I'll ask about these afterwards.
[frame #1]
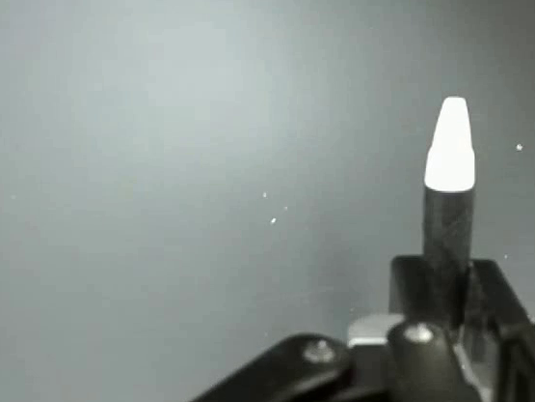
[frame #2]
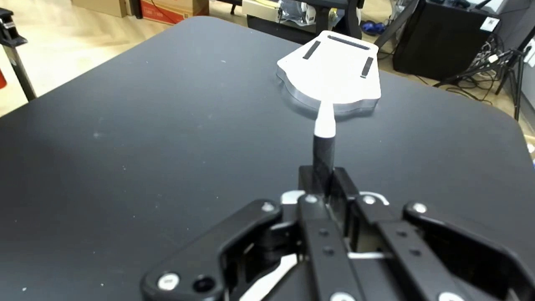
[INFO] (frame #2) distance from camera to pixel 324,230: 9.9 cm.
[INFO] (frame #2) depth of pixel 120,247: 29.0 cm.
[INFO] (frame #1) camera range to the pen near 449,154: 15.7 cm.
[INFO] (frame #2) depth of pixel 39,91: 165.8 cm.
